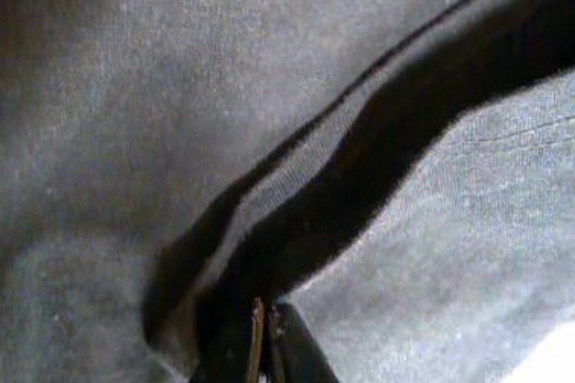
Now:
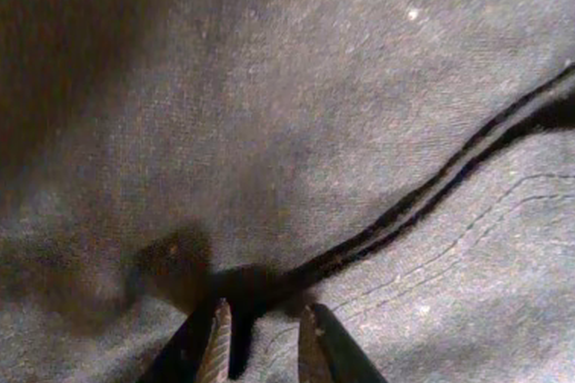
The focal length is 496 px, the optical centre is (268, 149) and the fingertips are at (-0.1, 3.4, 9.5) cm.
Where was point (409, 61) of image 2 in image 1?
out of view
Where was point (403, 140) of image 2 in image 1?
[293, 65]
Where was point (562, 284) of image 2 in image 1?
[464, 232]
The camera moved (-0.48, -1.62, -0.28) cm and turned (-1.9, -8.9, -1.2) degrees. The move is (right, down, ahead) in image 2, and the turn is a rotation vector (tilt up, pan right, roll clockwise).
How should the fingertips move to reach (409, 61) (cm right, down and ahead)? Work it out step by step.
Same point in image 1: out of view, so can't triangulate
Depth ≈ 8.0 cm
Right of the camera = (x - centre x) · depth / focal length = (409 - 268) · 8.0 / 496 = 2.3 cm
Down from the camera = (y - centre y) · depth / focal length = (61 - 149) · 8.0 / 496 = -1.4 cm
Offset = (right, down, depth) - fingertips = (2.3, -1.4, 8.0) - (-0.1, 3.4, 9.5) = (2.4, -4.8, -1.5) cm
Between the fingers? no
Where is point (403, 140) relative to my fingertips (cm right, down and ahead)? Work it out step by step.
Same point in image 1: (293, 65)
Lens distortion: small
Corrected for the turn = (293, 65) rotated by (1.9, 8.9, 1.2) degrees = (374, 47)
Disparity in y = 47 - 140 = -93 px
Pixels from centre = 47 - 149 = -102 px
Depth = (focal length · move down - pixels from centre · move ahead) / disparity = (496 · (-1.62) - (-102) · (-0.28)) / (-93) = (-803.52 - 28.56) / (-93) = -832.08 / (-93) = 8.9 cm
Right of the camera = (x - centre x) · depth / focal length = (403 - 268) · 8.9 / 496 = 2.4 cm
Down from the camera = (y - centre y) · depth / focal length = (140 - 149) · 8.9 / 496 = -0.2 cm
Offset = (right, down, depth) - fingertips = (2.4, -0.2, 8.9) - (-0.1, 3.4, 9.5) = (2.5, -3.6, -0.6) cm
Between the fingers? no
